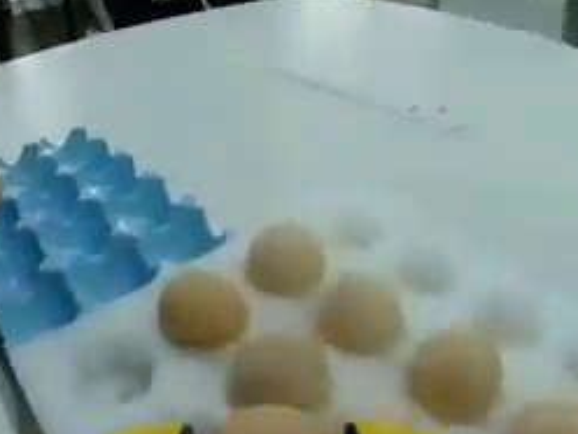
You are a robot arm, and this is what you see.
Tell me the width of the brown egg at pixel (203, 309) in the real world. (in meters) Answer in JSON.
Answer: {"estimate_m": 0.041}
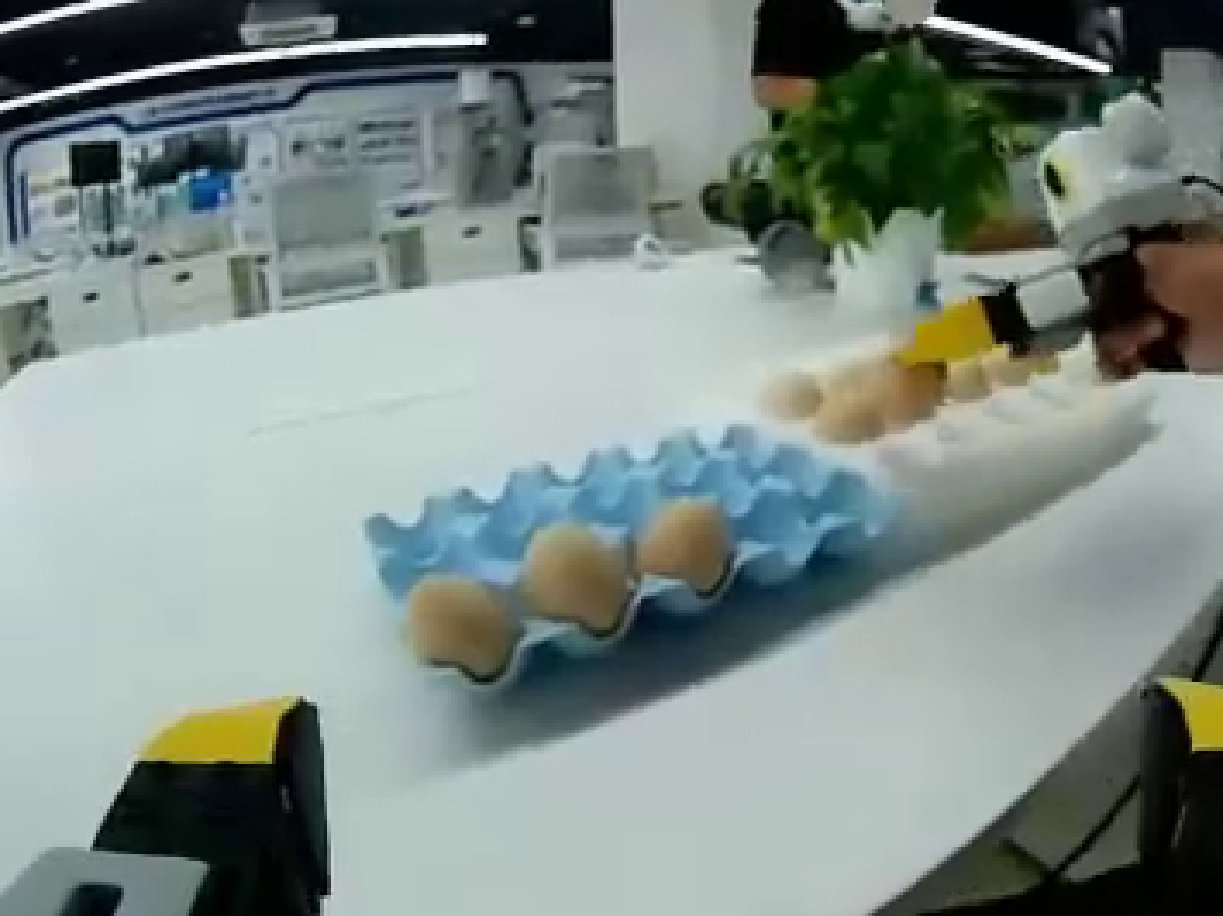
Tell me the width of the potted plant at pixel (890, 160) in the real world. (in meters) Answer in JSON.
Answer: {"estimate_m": 0.251}
